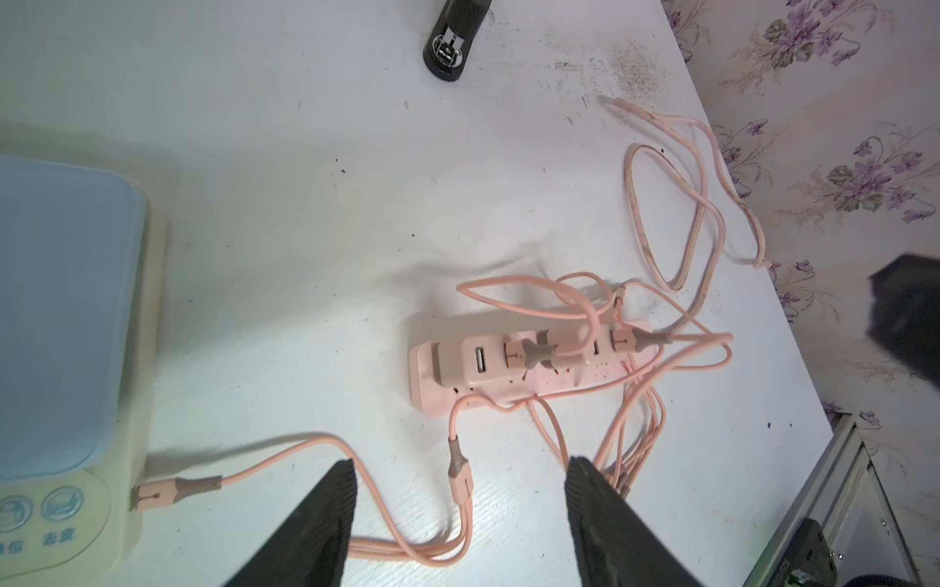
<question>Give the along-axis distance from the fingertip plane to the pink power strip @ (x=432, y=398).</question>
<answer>9.7 cm</answer>
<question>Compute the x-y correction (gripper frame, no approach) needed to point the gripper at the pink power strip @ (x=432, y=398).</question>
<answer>left: 2.0 cm, down: 6.5 cm</answer>
